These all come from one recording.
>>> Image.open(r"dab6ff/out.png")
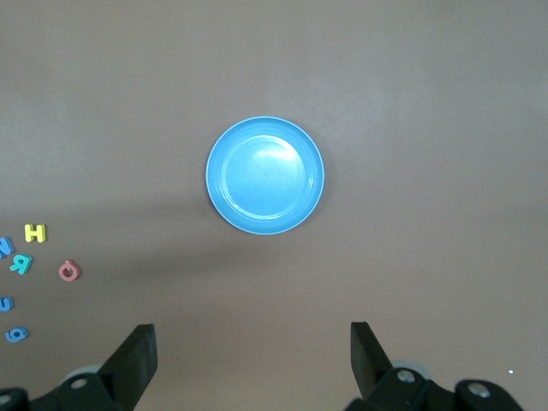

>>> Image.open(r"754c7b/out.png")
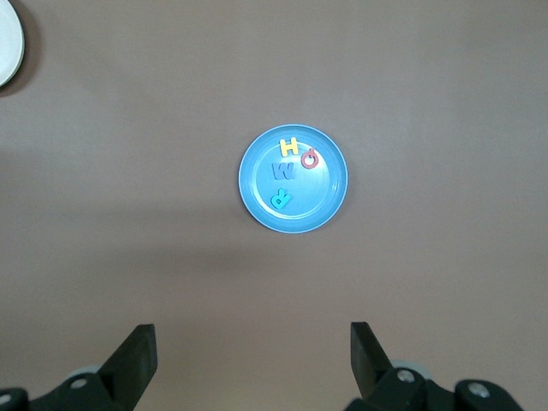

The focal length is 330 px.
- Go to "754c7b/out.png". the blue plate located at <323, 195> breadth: 7.8 inches.
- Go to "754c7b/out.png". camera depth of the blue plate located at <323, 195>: 24.4 inches.
